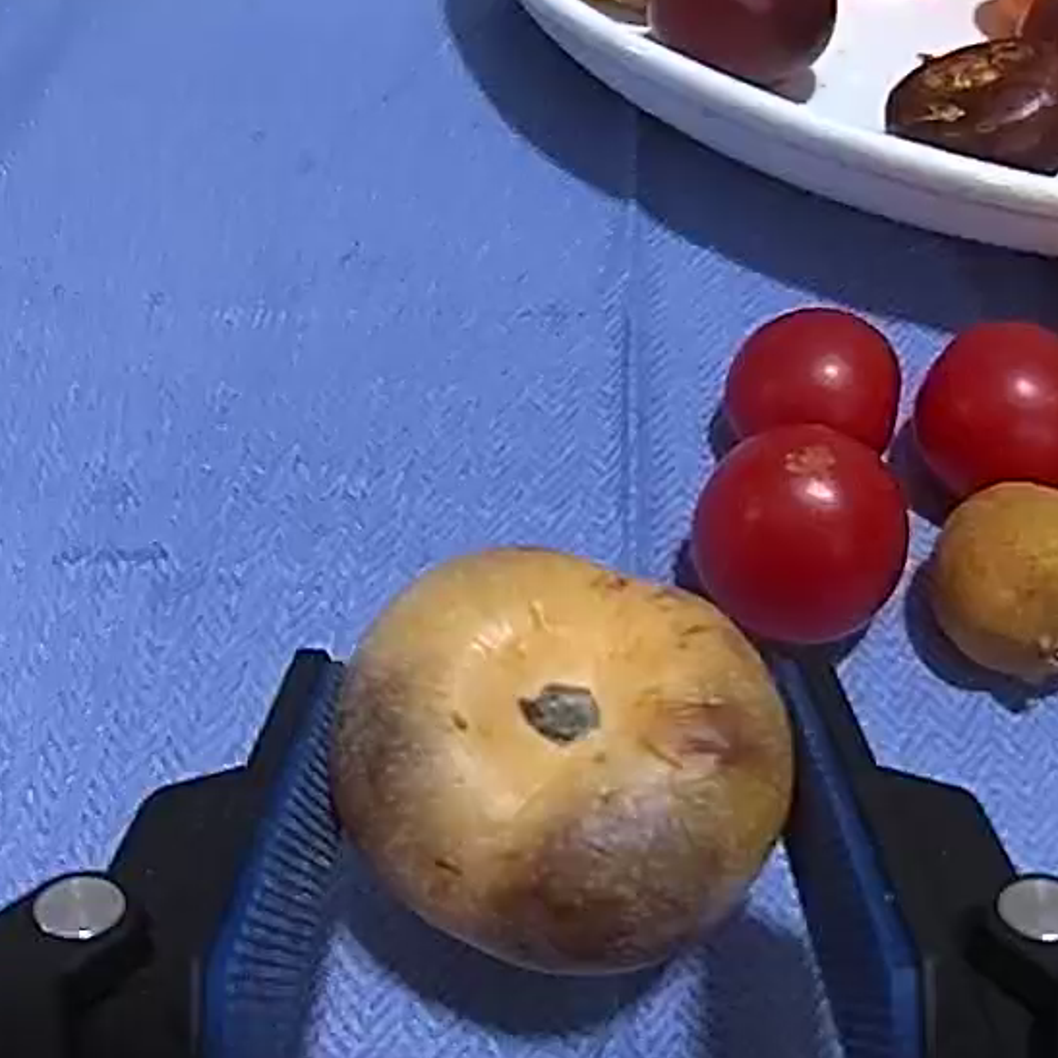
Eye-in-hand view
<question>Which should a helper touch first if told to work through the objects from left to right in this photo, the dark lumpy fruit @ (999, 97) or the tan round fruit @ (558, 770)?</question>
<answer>The tan round fruit.</answer>
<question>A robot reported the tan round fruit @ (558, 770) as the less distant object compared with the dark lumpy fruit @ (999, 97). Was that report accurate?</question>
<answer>Yes.</answer>
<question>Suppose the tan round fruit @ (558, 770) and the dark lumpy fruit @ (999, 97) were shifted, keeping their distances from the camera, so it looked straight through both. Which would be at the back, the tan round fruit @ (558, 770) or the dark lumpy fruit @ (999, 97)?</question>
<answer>The dark lumpy fruit.</answer>
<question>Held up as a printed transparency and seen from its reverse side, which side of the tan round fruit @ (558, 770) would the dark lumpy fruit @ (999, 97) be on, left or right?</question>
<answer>Left.</answer>
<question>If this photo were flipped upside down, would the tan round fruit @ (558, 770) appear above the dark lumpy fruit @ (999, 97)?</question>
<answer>Yes.</answer>
